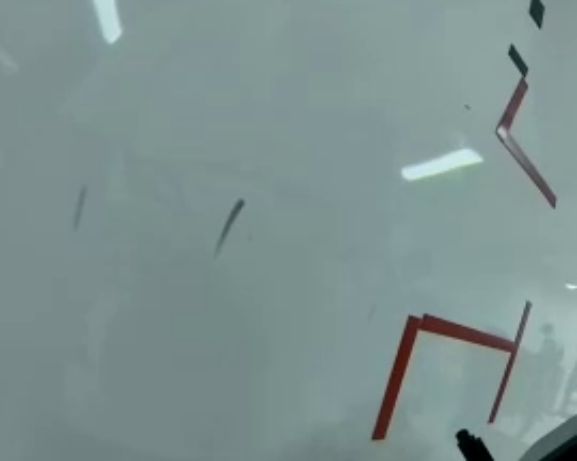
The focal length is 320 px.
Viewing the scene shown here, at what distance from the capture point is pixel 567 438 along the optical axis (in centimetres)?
12.0

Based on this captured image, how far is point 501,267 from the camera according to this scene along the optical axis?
0.682ft

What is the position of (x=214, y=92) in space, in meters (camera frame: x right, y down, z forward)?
(-0.030, -0.052, 0.136)

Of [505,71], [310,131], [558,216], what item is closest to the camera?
[310,131]

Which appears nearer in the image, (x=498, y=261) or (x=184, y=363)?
(x=184, y=363)

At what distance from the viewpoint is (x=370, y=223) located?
163 millimetres

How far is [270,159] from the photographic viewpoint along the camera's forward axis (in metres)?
0.144

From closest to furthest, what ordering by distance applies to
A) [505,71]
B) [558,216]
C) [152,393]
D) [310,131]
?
[152,393]
[310,131]
[505,71]
[558,216]

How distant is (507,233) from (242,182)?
0.190 meters

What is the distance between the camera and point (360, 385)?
16.0 cm

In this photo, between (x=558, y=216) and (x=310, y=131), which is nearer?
(x=310, y=131)

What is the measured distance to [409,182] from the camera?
0.562 feet

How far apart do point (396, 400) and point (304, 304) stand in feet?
0.289

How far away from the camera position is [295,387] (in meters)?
0.146

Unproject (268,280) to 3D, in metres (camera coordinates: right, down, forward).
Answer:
(-0.009, 0.021, 0.143)

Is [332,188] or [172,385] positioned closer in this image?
[172,385]

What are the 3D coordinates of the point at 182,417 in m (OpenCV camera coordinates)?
(-0.049, 0.071, 0.127)

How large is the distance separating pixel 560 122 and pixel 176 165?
0.308 meters

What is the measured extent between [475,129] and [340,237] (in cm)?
12.0

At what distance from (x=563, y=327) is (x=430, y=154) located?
28.4 cm

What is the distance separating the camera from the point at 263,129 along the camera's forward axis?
0.143m

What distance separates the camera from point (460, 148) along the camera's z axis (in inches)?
7.33

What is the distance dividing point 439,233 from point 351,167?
68 mm
